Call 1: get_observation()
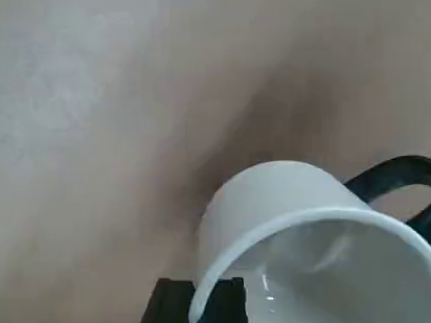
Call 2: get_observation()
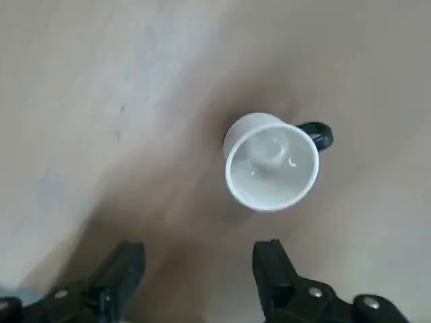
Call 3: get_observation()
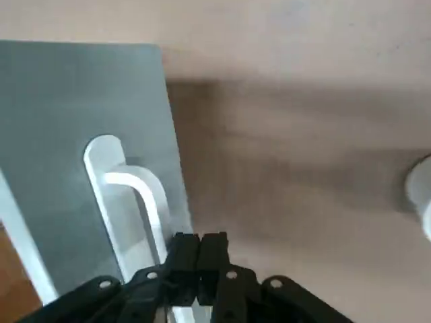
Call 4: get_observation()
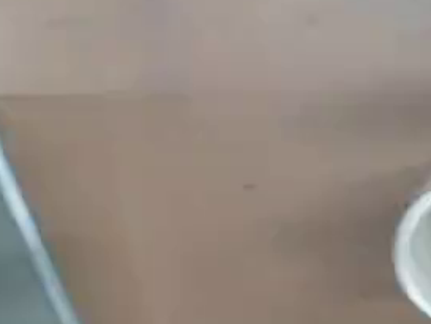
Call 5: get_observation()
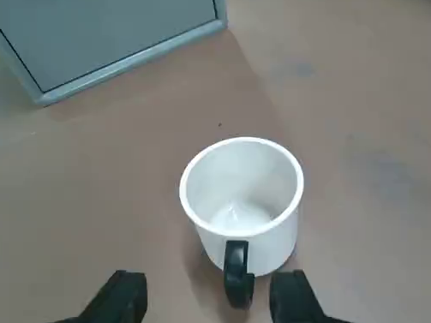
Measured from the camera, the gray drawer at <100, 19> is 50.1 cm away.
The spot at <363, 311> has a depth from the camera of 25.1 cm.
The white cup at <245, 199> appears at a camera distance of 32.6 cm.
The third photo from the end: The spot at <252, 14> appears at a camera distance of 32.7 cm.
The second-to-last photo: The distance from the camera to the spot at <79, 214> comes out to 55.2 cm.
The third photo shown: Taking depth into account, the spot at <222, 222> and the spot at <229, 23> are 31.7 cm apart.
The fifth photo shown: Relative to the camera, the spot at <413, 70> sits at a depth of 44.4 cm.
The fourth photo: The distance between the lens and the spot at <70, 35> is 51.0 cm.
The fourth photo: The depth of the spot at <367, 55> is 42.3 cm.
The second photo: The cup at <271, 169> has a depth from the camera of 35.5 cm.
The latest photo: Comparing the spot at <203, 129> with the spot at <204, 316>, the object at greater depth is the spot at <203, 129>.
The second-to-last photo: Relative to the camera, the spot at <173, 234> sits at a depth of 52.0 cm.
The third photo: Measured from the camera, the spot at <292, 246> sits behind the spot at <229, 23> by 9.8 cm.
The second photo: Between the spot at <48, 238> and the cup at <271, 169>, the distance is 33.7 cm.
